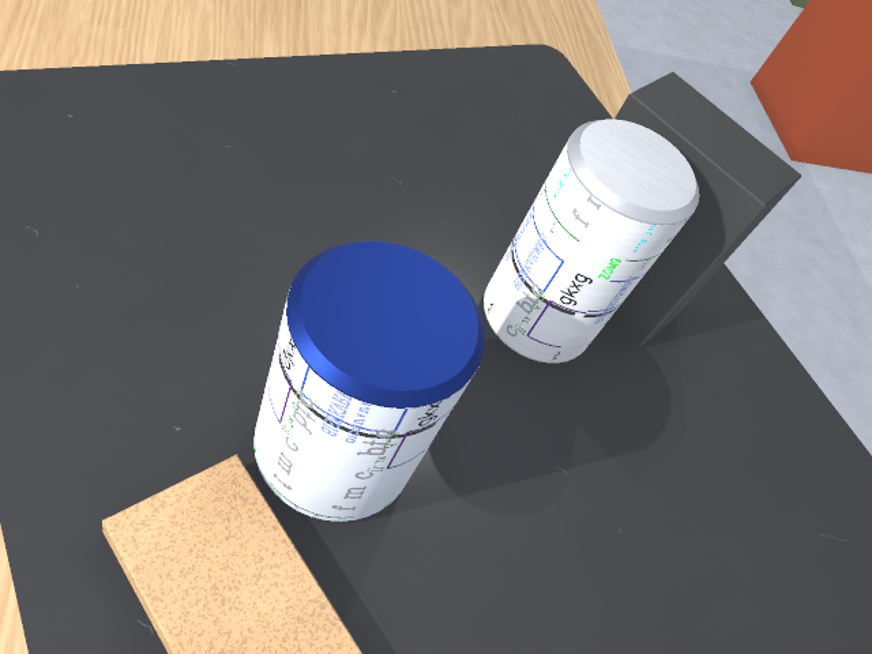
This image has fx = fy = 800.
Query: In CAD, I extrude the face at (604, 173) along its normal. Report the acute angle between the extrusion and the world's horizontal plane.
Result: roughly 90 deg
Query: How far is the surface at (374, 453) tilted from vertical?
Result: roughly 0 deg
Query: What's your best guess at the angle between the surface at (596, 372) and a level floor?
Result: roughly 0 deg
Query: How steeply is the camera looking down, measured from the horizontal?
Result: roughly 50 deg
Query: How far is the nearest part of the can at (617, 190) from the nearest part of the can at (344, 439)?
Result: roughly 8 centimetres
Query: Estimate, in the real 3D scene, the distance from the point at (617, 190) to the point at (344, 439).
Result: roughly 16 centimetres
